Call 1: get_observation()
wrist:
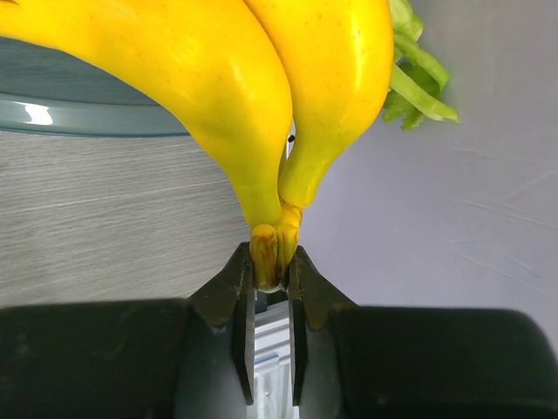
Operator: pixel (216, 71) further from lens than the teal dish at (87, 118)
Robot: no
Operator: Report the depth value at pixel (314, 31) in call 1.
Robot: Roughly 3.3 inches from the viewpoint.
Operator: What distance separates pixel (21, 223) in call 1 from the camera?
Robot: 9.8 inches or so.
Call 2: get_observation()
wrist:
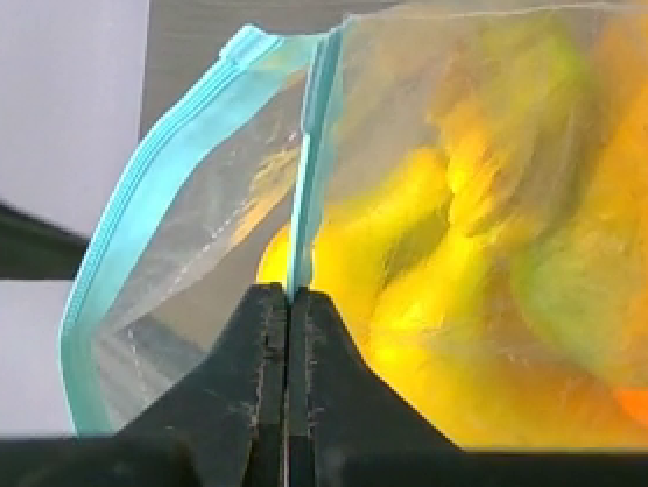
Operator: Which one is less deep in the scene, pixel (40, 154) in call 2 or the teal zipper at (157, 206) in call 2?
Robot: Closer: the teal zipper at (157, 206) in call 2
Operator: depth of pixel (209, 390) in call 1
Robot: Its depth is about 2.1 inches.
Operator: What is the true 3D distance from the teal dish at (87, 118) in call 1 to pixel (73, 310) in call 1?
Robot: About 6.3 inches, straight-line.
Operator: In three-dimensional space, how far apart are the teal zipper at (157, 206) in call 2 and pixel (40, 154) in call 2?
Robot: Approximately 25.0 inches.
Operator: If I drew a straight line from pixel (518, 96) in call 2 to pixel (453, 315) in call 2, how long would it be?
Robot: Around 2.0 inches, point to point.
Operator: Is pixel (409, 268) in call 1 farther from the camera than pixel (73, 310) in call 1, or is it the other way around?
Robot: I'd go with pixel (409, 268) in call 1.
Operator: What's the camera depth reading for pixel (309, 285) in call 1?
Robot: Looks like 3.7 inches.
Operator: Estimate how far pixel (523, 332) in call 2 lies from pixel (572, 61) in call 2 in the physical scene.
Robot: roughly 2.4 inches
